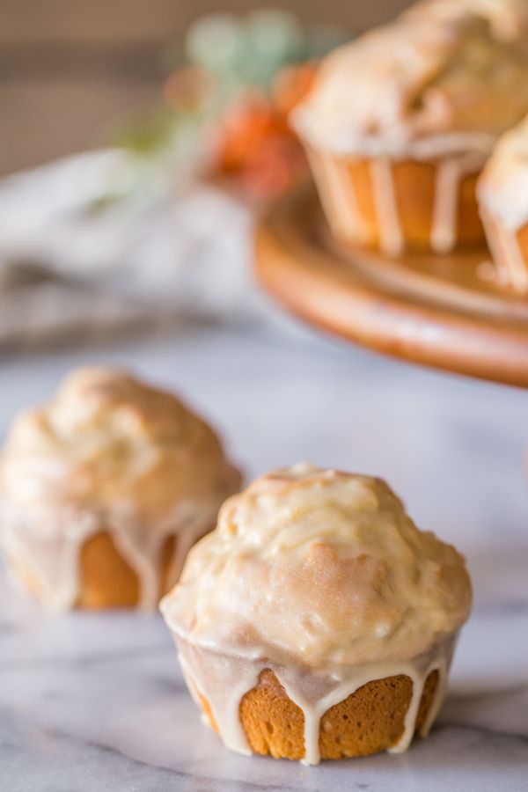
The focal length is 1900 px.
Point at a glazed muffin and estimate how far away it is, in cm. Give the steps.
Pixel: (317, 618)
Endpoints: (280, 755), (356, 475)
Span in the image = sqrt((356 - 280)^2 + (755 - 475)^2) = 290 px
Actual span: about 7.4 cm
Depth = focal length * actual span / span in the image = 1900 * 7.4 / 290 = 48.5 cm
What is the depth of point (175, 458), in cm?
59.2
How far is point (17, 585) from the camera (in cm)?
61.9
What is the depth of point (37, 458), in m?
0.59
